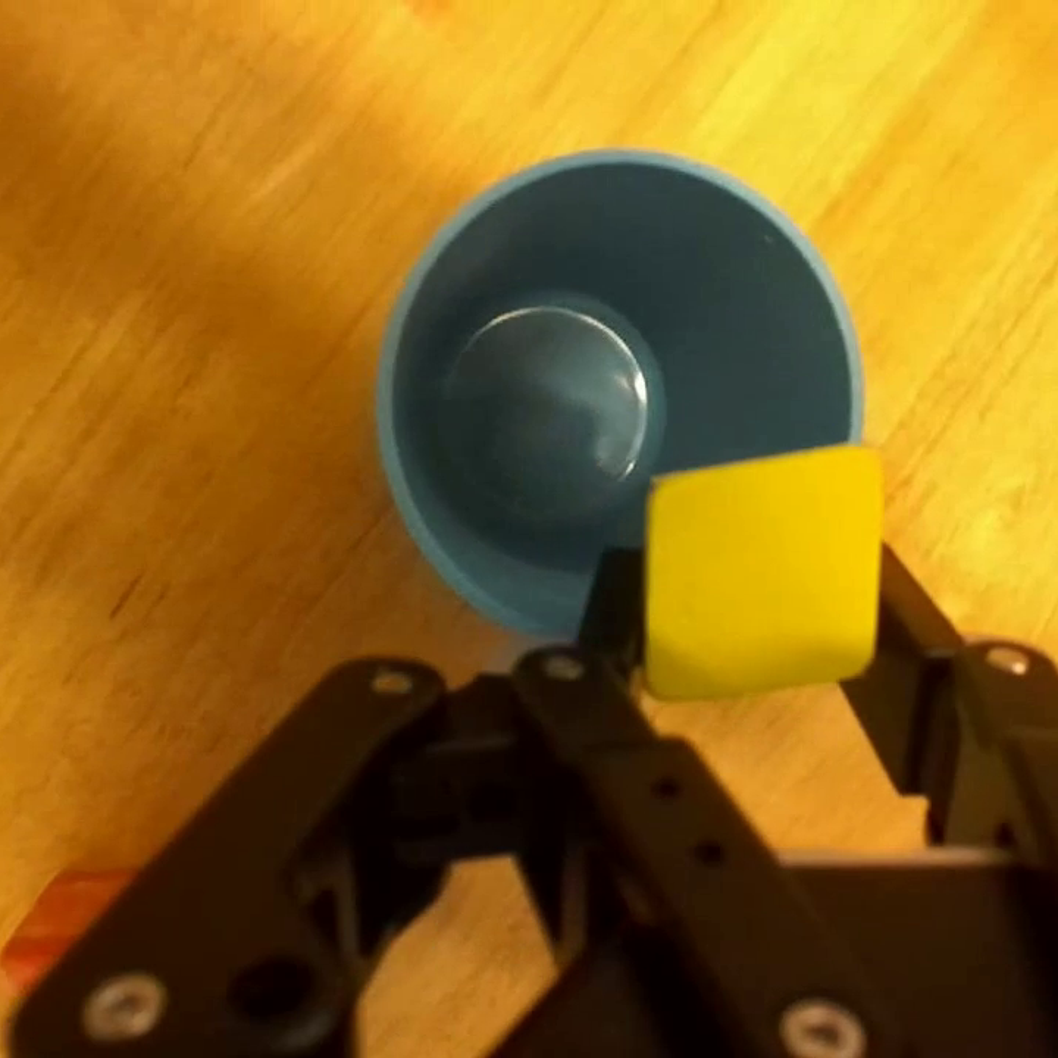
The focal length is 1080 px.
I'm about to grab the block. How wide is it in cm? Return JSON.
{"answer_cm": 3.0}
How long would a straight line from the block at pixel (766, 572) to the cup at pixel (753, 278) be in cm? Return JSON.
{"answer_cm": 6.6}
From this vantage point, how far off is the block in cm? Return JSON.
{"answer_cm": 13.7}
